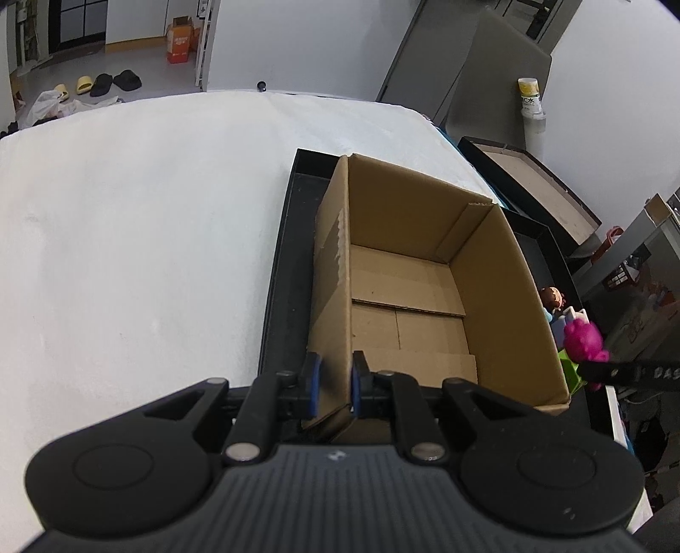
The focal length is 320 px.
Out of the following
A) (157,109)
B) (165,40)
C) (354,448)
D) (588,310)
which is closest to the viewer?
(354,448)

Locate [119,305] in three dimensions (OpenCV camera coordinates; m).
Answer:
(-0.177, 0.018, 0.215)

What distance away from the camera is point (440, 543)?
1.36 inches

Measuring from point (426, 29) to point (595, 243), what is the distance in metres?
1.235

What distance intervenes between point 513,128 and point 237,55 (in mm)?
1159

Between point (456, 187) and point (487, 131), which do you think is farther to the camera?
point (487, 131)

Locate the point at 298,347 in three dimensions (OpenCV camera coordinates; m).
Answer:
(-0.029, 0.049, 0.240)

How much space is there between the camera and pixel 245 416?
0.072 meters

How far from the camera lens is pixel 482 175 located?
0.602 meters

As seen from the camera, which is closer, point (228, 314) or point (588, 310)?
point (228, 314)

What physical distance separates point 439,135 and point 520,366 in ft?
1.670

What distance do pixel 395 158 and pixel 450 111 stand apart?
0.385 metres

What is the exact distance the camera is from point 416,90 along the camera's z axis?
50.00 inches

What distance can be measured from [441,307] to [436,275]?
0.040 m

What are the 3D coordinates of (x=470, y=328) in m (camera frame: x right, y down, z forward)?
(0.125, 0.041, 0.272)

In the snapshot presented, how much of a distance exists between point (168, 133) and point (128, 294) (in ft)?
0.829

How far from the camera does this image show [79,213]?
247mm

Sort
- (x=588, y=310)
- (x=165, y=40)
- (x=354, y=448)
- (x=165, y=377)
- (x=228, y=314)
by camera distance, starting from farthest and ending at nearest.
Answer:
1. (x=165, y=40)
2. (x=588, y=310)
3. (x=228, y=314)
4. (x=165, y=377)
5. (x=354, y=448)

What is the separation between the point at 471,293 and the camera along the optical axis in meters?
0.280

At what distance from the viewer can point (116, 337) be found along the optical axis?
0.657 ft

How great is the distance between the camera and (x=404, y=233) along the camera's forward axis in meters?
0.294

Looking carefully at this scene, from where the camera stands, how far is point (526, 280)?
0.215m

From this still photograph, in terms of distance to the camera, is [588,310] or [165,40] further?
[165,40]
